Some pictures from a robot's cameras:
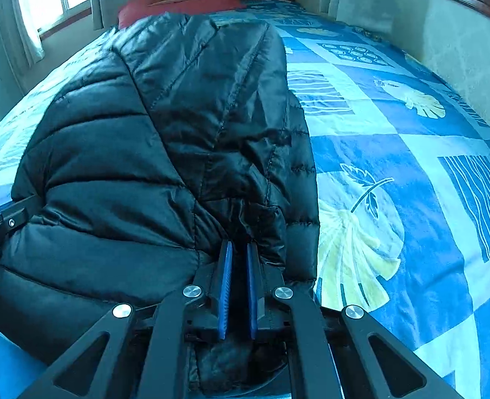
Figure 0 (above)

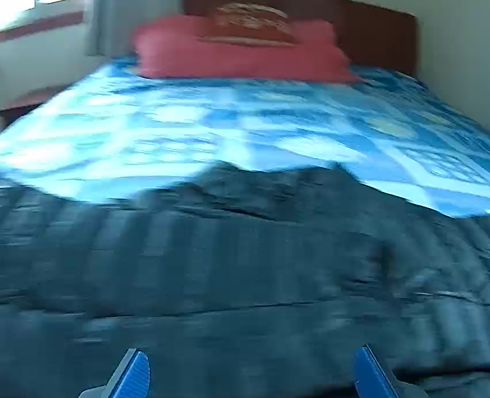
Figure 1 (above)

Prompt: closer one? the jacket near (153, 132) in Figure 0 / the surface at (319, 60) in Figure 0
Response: The jacket near (153, 132) in Figure 0

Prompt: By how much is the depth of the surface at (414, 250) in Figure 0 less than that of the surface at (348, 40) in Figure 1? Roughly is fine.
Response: 140 cm

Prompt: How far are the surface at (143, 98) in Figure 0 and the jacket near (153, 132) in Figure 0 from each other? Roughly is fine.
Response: 3 cm

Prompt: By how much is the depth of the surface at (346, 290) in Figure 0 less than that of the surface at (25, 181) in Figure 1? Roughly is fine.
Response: 35 cm

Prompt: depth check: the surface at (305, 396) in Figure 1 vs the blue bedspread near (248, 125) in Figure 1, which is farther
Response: The blue bedspread near (248, 125) in Figure 1

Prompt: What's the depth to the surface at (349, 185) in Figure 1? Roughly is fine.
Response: 45 cm

